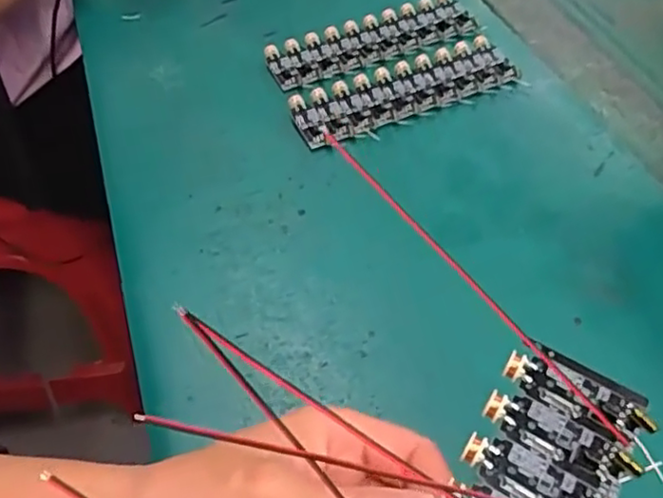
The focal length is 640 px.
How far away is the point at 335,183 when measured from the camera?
380mm

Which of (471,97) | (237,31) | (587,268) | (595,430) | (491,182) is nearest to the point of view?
(595,430)

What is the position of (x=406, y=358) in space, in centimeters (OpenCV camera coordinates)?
(3.6, 5.2, 30.9)

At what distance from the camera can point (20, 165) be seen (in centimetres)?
66.1

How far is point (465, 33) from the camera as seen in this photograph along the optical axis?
1.520 ft

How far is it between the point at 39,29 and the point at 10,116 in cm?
10.2

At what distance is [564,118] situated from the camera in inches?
16.11

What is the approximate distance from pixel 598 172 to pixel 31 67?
51.1cm

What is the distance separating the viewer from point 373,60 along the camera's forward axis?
449 mm

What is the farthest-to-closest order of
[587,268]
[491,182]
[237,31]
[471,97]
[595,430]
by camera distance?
1. [237,31]
2. [471,97]
3. [491,182]
4. [587,268]
5. [595,430]

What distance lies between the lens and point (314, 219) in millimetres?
368

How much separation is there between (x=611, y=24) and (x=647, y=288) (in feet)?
0.87

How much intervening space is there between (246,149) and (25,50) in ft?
1.03

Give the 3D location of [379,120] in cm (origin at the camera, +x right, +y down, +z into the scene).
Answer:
(3.1, -8.3, 41.2)

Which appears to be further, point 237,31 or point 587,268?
point 237,31

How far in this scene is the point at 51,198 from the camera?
695 mm

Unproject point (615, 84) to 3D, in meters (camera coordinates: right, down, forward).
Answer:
(0.195, -0.113, 0.442)

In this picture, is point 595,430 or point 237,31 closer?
point 595,430

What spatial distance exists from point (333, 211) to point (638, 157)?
0.19m

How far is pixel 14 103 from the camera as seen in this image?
624 millimetres

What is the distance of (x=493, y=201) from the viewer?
0.37 metres

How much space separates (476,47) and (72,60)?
0.46 meters
